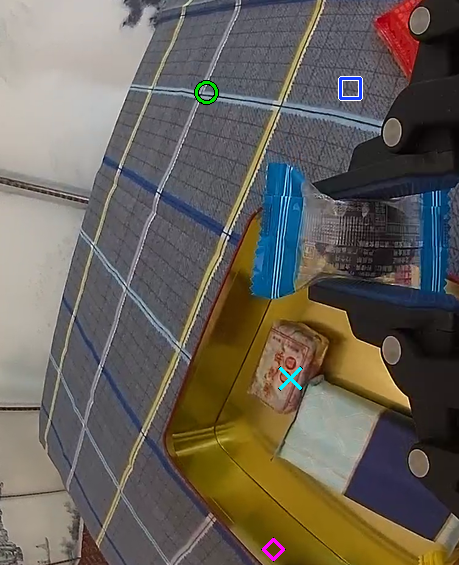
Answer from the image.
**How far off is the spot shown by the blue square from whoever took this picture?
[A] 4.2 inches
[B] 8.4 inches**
[B] 8.4 inches

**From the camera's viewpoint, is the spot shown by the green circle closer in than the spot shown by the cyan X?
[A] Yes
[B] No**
[B] No

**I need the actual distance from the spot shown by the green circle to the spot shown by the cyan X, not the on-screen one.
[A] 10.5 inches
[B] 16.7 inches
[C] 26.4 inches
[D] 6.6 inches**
[A] 10.5 inches

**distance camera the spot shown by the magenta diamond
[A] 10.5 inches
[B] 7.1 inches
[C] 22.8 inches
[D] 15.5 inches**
[B] 7.1 inches

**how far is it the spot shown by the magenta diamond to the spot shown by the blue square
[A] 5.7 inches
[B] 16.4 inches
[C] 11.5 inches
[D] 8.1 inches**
[C] 11.5 inches

